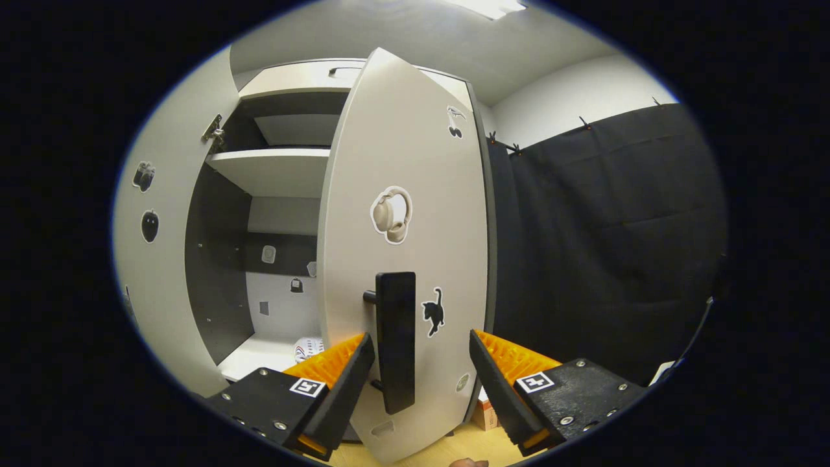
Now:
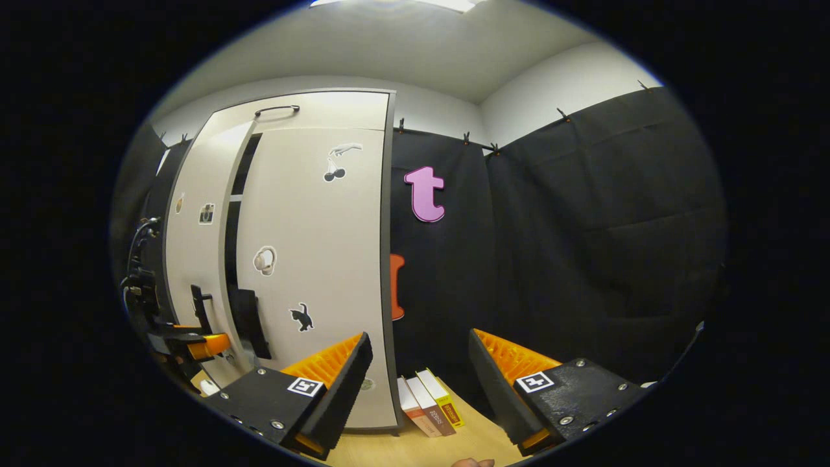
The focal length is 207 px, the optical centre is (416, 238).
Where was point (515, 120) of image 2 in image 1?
[533, 124]
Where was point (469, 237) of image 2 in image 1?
[500, 229]
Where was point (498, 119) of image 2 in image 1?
[514, 121]
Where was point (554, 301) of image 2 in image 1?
[577, 292]
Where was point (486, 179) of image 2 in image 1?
[511, 177]
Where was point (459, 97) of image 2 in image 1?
[471, 98]
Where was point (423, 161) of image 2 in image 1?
hidden
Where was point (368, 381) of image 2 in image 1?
[474, 377]
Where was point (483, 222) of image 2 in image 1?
[510, 216]
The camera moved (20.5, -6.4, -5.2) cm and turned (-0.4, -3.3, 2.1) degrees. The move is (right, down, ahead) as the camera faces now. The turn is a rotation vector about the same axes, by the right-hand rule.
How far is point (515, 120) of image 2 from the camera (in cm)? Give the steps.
In image 1: (533, 124)
Lens distortion: too large to triangulate
Estimated depth ≈ 152.8 cm
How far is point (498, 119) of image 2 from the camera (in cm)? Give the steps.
In image 1: (514, 121)
Lens distortion: too large to triangulate
Estimated depth ≈ 175.2 cm
